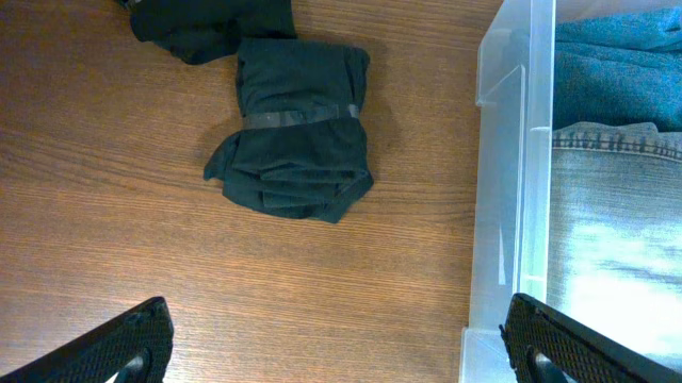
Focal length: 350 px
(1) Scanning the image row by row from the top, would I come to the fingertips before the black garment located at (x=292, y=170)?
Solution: no
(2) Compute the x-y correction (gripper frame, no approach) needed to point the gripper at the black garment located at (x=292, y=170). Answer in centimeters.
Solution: left 4.0, down 3.7
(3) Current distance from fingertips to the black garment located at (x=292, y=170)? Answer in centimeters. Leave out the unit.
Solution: 20.0
